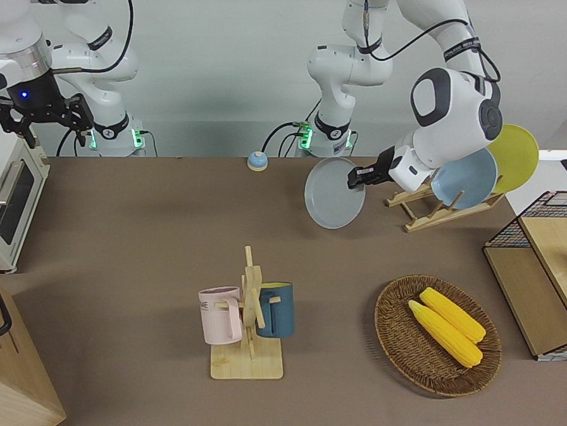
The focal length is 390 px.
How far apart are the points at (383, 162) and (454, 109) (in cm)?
17.6
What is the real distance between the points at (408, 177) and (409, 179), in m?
0.005
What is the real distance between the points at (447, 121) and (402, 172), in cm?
11.9
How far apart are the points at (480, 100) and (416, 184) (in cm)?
18.1
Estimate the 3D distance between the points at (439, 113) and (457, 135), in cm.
5.5
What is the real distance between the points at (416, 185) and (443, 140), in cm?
10.2
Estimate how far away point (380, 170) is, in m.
0.855
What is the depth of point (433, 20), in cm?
78.9
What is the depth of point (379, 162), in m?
0.855
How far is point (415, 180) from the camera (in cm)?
77.9
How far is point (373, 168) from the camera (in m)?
0.869
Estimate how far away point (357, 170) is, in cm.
88.1
